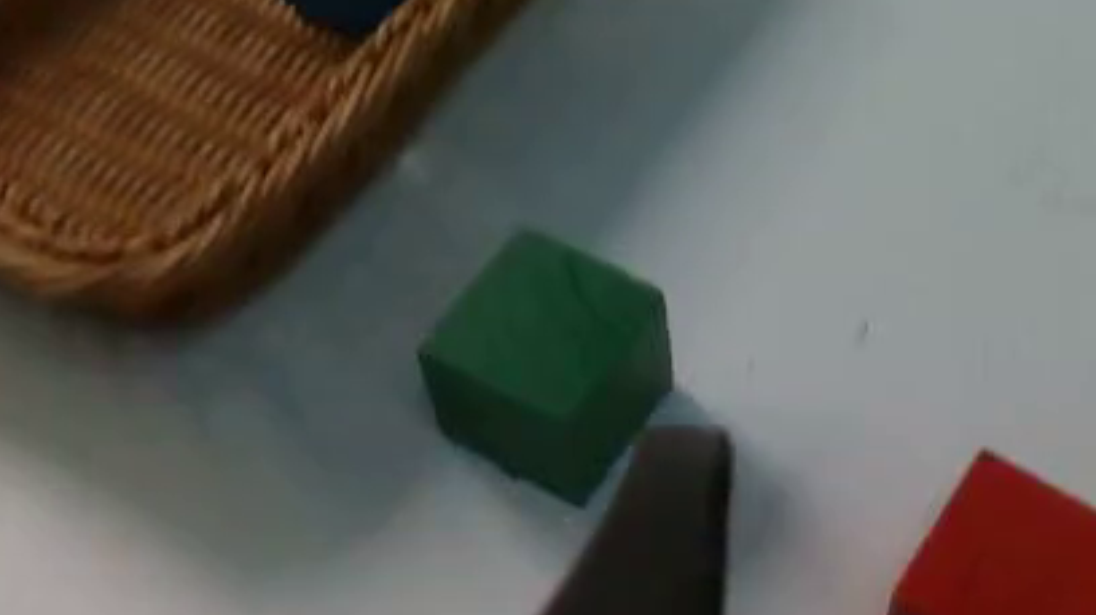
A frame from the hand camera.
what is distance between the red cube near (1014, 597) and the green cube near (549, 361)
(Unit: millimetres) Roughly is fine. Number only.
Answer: 133
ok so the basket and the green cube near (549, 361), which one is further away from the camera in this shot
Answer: basket
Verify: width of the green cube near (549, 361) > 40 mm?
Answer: yes
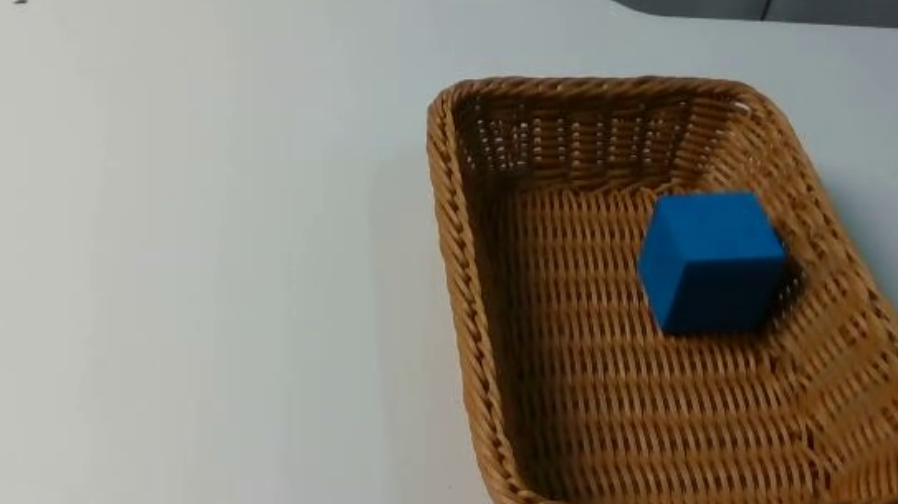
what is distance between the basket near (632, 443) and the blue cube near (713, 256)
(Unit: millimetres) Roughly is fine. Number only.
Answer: 98
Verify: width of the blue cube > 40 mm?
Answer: yes
